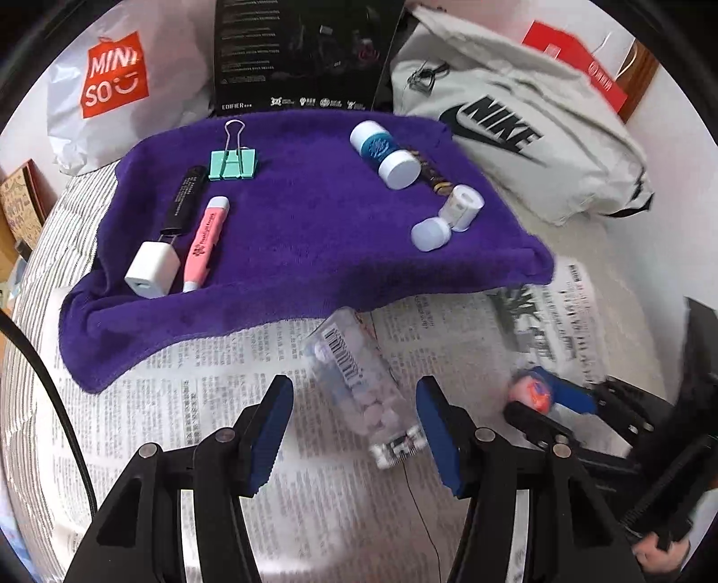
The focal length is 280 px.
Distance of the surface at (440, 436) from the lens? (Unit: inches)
3.3 in
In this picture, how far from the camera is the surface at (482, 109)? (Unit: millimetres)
232 mm
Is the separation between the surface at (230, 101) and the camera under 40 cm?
Yep
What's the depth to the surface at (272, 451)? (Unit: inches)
3.2 in
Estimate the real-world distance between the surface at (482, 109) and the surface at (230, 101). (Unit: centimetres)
30.7 cm
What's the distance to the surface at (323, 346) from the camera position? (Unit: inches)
5.1 in
